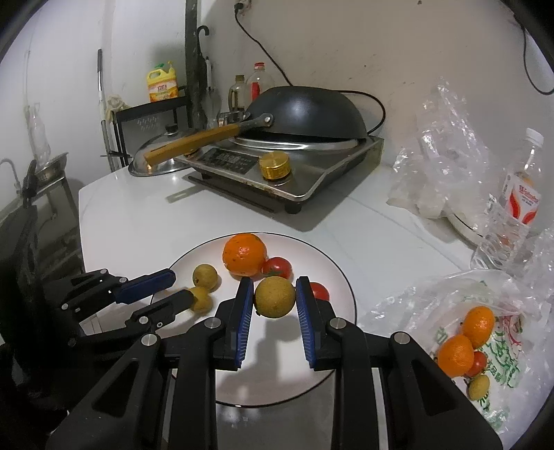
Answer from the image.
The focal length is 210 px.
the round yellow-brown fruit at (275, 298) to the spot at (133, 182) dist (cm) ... 53.6
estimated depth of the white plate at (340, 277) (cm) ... 18.4
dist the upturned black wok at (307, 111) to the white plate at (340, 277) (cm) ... 32.1
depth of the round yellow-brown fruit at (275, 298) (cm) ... 11.0
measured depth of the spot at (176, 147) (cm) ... 30.5
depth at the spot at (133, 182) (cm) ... 46.6
